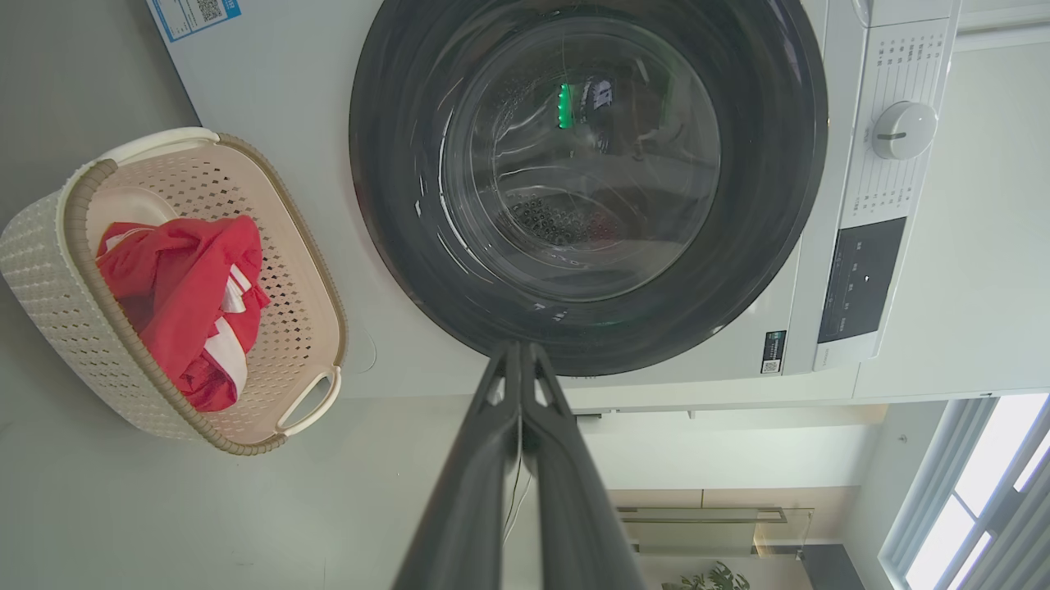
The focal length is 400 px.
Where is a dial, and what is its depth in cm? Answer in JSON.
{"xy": [906, 128], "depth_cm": 35.1}
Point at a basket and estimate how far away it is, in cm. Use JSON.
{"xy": [194, 166], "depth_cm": 38.7}
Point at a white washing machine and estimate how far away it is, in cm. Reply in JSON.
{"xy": [603, 179], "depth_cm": 47.1}
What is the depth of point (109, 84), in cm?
39.4
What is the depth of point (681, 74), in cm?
40.3
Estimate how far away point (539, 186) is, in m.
0.48
